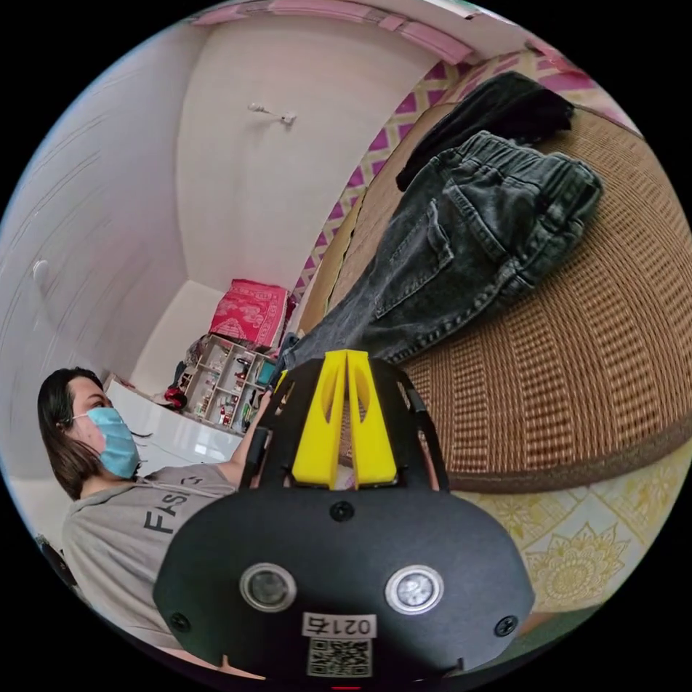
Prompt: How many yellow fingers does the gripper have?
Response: Two yellow fingers.

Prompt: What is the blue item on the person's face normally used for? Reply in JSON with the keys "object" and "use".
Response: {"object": "face mask", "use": "covering the nose and mouth to limit the spread of germs or dust"}

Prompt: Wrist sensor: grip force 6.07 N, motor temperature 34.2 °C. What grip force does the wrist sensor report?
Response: The wrist sensor reports a grip force of 6.07 N.

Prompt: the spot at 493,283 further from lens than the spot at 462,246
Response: No

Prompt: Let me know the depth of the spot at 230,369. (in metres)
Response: 2.67 metres

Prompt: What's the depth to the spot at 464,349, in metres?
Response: 0.21 metres

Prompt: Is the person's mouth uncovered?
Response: No, the person's mouth is covered by a blue face mask.

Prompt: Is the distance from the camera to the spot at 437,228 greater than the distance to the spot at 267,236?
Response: No

